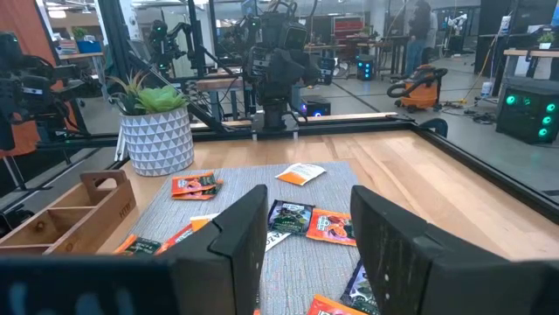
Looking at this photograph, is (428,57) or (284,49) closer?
(284,49)

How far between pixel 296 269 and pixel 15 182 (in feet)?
10.274

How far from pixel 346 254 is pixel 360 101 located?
3.649m

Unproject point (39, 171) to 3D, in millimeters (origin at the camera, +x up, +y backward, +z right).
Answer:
(-135, -2696, -2301)

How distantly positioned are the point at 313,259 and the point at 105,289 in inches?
12.40

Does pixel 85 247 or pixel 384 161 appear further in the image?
pixel 384 161

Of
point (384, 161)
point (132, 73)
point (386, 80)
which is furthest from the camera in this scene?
point (386, 80)

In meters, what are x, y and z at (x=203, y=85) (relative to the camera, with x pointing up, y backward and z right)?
(0.492, -1.950, -0.519)

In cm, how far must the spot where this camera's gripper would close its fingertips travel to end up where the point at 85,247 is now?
35.4

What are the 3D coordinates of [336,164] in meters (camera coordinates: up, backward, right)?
(-0.016, -0.568, 0.114)

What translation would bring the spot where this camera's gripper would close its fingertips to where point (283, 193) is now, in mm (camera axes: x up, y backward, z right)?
(-42, -363, -4)

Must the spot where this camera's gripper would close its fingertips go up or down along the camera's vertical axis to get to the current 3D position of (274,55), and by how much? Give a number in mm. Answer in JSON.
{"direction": "up", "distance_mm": 212}

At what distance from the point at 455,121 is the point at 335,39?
82.92 inches

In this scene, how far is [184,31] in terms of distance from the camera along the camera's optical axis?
2.128 meters

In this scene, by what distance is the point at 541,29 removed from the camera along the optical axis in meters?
3.114

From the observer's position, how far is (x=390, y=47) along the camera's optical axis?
173.20 inches

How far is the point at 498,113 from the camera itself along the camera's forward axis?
322.1cm

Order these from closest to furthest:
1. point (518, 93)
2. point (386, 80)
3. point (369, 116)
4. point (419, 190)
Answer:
point (419, 190), point (369, 116), point (518, 93), point (386, 80)

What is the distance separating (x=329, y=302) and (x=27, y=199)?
9.664 feet

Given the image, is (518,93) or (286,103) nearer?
(286,103)

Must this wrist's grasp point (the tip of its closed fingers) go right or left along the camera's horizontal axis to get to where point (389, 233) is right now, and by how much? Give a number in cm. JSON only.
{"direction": "right", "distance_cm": 1.9}

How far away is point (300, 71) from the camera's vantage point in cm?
52.6

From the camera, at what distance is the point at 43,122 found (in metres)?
0.738

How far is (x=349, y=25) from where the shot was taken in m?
4.344

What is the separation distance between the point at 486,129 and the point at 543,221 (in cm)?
353.0

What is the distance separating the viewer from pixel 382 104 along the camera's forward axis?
11.592ft

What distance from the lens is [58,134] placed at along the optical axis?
2.513 feet
